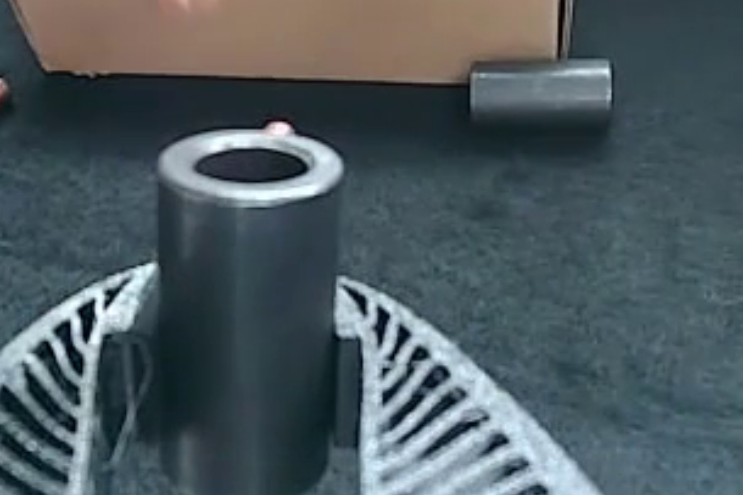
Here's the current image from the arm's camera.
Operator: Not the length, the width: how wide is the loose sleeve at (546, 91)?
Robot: 0.6 in.
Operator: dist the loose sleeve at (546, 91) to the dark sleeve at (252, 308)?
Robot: 6.8 in.
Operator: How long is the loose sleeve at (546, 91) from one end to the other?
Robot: 1.4 in.
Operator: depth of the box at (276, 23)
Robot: 11.4 in.
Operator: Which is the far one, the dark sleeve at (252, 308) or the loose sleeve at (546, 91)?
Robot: The loose sleeve.
